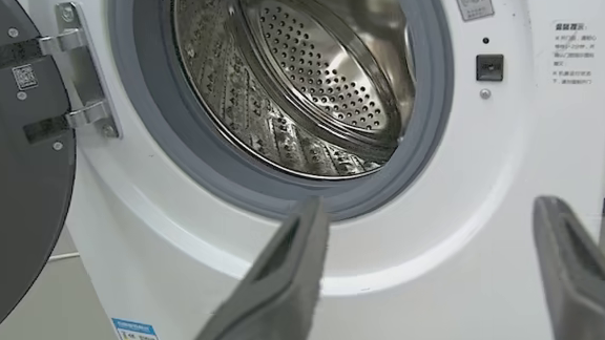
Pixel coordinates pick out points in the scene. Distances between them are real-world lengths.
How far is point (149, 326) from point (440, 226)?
0.436 metres

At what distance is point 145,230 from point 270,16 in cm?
42.7

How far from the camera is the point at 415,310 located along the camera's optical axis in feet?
1.745

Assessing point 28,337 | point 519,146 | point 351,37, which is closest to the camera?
point 519,146

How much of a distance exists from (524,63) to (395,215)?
198mm

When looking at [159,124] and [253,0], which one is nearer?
[159,124]

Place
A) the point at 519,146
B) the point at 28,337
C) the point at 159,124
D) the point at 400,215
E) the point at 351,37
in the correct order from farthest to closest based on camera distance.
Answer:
the point at 28,337, the point at 351,37, the point at 159,124, the point at 400,215, the point at 519,146

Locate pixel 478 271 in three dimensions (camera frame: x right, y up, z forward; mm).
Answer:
(166, -98, 476)

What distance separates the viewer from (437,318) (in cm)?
52.5

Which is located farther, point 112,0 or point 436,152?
point 112,0

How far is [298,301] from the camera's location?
0.090 metres

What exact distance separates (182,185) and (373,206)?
0.223 m

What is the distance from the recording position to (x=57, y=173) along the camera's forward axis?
0.579 m

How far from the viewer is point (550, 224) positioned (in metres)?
0.092

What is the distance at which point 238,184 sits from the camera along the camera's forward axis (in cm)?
58.9

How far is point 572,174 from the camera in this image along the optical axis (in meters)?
0.393

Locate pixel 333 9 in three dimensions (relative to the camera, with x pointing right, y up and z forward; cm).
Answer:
(4.9, 25.6, 84.4)

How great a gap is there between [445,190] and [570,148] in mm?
125

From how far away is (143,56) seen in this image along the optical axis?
1.872 feet

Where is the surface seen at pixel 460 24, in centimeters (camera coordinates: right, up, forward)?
(12.4, 11.8, 40.3)

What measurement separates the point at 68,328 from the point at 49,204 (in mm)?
521

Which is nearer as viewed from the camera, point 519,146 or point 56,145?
point 519,146

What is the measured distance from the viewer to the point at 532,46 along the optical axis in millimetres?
374
